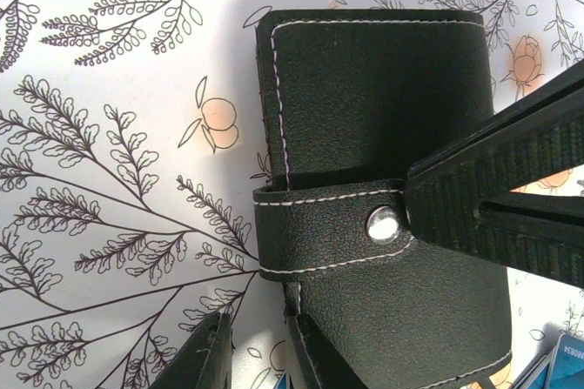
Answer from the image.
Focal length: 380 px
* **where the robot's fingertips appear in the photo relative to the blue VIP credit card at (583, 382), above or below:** above
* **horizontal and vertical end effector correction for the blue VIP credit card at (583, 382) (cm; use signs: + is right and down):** 13.2, 6.0
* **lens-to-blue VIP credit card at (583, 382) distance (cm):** 15.2
